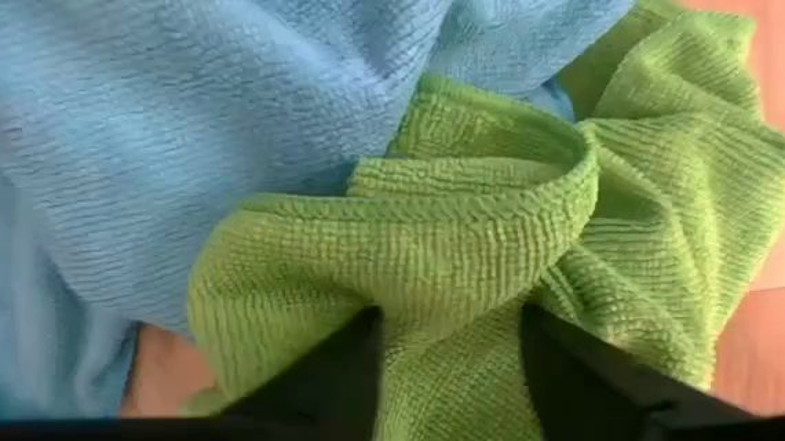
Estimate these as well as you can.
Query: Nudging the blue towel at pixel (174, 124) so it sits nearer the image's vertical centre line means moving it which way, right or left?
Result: right
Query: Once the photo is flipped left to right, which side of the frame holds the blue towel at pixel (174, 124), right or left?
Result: right
